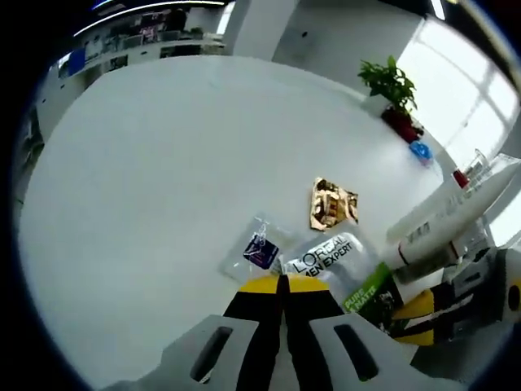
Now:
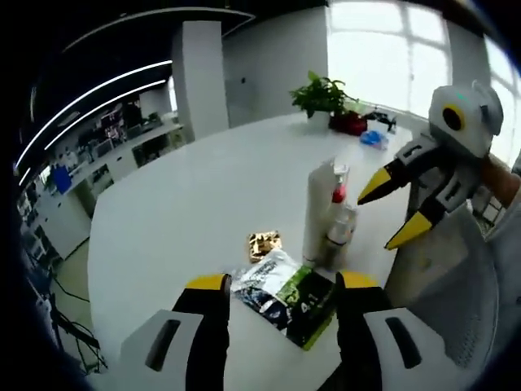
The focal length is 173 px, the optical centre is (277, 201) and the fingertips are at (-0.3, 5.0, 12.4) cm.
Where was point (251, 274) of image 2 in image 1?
[315, 248]
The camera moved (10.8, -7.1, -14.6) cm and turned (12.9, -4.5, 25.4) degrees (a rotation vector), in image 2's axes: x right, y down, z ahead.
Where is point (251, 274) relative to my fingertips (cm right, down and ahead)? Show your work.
Same point in image 1: (315, 248)
Lens distortion: small
With the camera's turn undone = (315, 248) rotated by (-12.9, 4.5, -25.4) degrees = (360, 267)
Shift in x = 360 - 251 = 109 px
Pixels from centre = 360 - 277 = 83 px
Depth = (focal length * move right - pixels from centre * move ahead) / shift = (173 * 10.8 - 83 * (-14.6)) / 109 = (1868.4 - (-1211.8)) / 109 = 3080.2 / 109 = 28.3 cm
Right of the camera: about -4.4 cm
Down from the camera: about 12.8 cm
Offset = (right, down, depth) - fingertips = (-4.4, 12.8, 28.3) - (-0.3, 5.0, 12.4) = (-4.1, 7.8, 15.9) cm
Between the fingers? no
